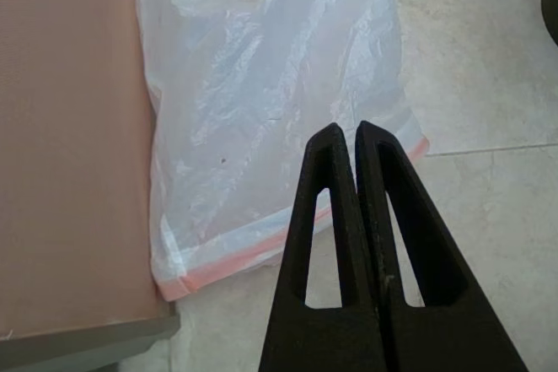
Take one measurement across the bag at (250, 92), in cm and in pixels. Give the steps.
Actual size: about 27.0 cm
Opposite edges: (150, 98), (399, 84)
Size in the image = sqrt((399 - 150)^2 + (98 - 84)^2) = 249 px
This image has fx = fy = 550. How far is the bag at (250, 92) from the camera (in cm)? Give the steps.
Distance from the camera = focal length * actual size / size in the image = 550 * 27.0 / 249 = 59.6 cm
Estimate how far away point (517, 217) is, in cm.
68.9
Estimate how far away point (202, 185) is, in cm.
57.0
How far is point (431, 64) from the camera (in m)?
0.735
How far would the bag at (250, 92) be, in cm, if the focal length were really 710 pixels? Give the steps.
Distance from the camera = focal length * actual size / size in the image = 710 * 27.0 / 249 = 77.0 cm
